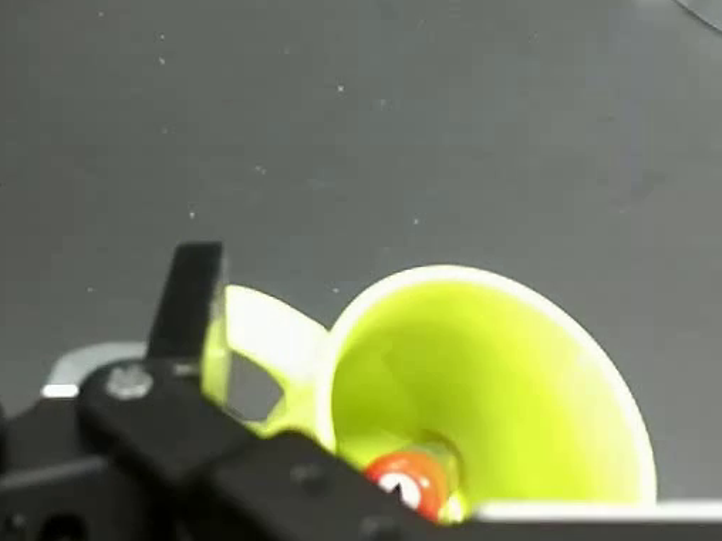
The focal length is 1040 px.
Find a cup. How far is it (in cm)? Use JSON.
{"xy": [455, 364], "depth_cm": 28.4}
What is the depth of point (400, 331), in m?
0.272
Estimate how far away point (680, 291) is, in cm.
42.2
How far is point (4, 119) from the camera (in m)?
0.360
